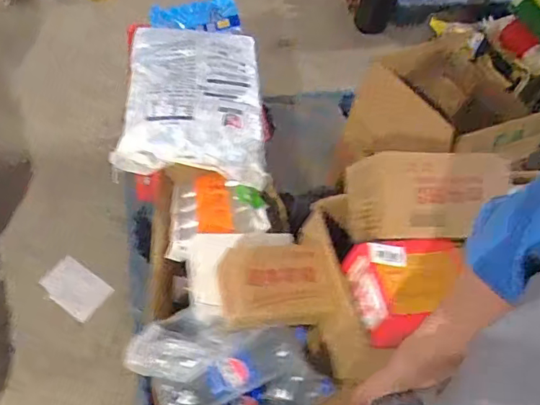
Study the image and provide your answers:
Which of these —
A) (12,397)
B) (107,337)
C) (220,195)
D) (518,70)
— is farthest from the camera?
(518,70)

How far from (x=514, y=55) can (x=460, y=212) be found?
3.779ft

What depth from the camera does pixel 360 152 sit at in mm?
1383

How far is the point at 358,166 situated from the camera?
1.01 m

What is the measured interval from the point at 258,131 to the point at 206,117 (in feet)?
0.46

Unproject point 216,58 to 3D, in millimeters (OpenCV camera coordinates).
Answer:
(-152, -407, 1404)

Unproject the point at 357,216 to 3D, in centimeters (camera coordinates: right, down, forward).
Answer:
(16.4, 2.5, 102.6)

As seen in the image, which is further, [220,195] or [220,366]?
[220,195]

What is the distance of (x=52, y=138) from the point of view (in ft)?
6.26

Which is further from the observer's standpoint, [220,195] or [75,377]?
[75,377]

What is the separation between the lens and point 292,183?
1686 mm

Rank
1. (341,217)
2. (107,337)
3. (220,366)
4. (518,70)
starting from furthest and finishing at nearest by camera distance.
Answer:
(518,70) > (107,337) > (341,217) > (220,366)

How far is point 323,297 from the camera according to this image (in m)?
0.99

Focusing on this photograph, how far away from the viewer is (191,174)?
1.25 metres

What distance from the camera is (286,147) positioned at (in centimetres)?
163.3

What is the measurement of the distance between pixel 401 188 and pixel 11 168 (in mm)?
1282

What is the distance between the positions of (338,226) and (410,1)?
5.132 feet

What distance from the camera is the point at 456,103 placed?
2.00 metres

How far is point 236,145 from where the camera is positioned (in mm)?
1282

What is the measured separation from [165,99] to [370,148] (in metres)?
0.55

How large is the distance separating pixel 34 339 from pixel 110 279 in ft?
1.00

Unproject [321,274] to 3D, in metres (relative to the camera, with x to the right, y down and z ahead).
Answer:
(0.094, 0.137, 1.017)

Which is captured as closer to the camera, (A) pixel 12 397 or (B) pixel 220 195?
(B) pixel 220 195
